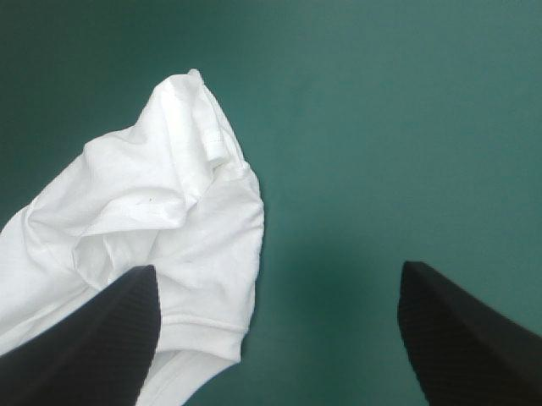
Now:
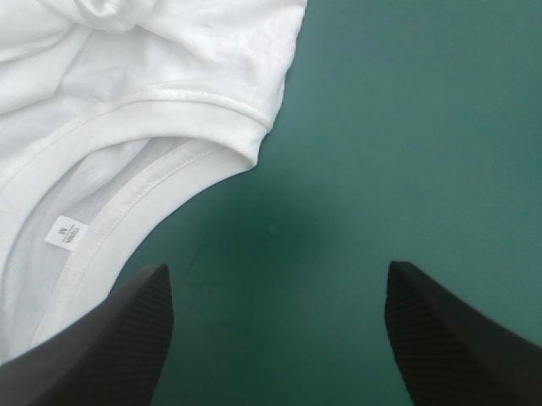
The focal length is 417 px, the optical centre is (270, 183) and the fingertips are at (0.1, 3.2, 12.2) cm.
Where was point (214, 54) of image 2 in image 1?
[196, 282]
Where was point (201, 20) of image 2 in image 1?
[183, 259]
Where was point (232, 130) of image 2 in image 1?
[214, 342]
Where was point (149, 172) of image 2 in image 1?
[160, 376]
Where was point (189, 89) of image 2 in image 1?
[179, 314]
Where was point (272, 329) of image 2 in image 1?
out of view
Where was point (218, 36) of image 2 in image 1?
[198, 266]
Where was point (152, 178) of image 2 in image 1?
[161, 383]
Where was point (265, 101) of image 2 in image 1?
[236, 315]
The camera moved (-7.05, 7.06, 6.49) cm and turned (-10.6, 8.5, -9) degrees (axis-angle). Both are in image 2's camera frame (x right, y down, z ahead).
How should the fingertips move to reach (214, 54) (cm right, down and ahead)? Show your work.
In image 1: (196, 282)
Lens distortion: small
With the camera's turn undone = (196, 282) rotated by (10.6, -8.5, 9) degrees = (124, 188)
Shift in y = 188 - 54 = 134 px
Pixels from centre = 188 - 183 = 5 px
Depth = (focal length * move down - pixels from centre * move ahead) / shift = (417 * 7.06 - 5 * 6.49) / 134 = (2944.02 - 32.45) / 134 = 2911.57 / 134 = 21.7 cm
Right of the camera = (x - centre x) * depth / focal length = (214 - 270) * 21.7 / 417 = -2.9 cm
Down from the camera = (y - centre y) * depth / focal length = (54 - 183) * 21.7 / 417 = -6.7 cm
Offset = (right, down, depth) - fingertips = (-2.9, -6.7, 21.7) - (0.1, 3.2, 12.2) = (-3.0, -9.9, 9.5) cm
Would the fingertips close on that exact spot? no
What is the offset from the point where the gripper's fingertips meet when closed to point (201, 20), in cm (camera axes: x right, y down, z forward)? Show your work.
In image 1: (183, 259)
Lens distortion: small
With the camera's turn undone = (183, 259) rotated by (10.6, -8.5, 9) degrees = (112, 163)
Shift in y = 163 - 20 = 143 px
Pixels from centre = 163 - 183 = -20 px
Depth = (focal length * move down - pixels from centre * move ahead) / shift = (417 * 7.06 - (-20) * 6.49) / 143 = (2944.02 - (-129.8)) / 143 = 3073.82 / 143 = 21.5 cm
Right of the camera = (x - centre x) * depth / focal length = (201 - 270) * 21.5 / 417 = -3.6 cm
Down from the camera = (y - centre y) * depth / focal length = (20 - 183) * 21.5 / 417 = -8.4 cm
Offset = (right, down, depth) - fingertips = (-3.6, -8.4, 21.5) - (0.1, 3.2, 12.2) = (-3.7, -11.6, 9.3) cm
Would the fingertips close on that exact spot? no
